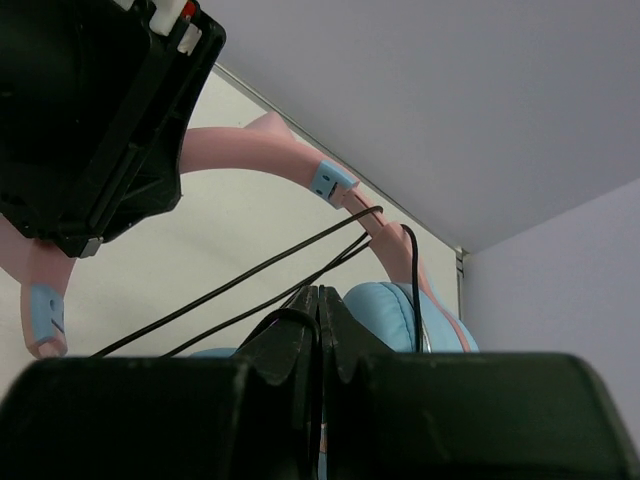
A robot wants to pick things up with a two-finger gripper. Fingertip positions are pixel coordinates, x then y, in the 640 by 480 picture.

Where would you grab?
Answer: [[340, 240], [354, 262]]

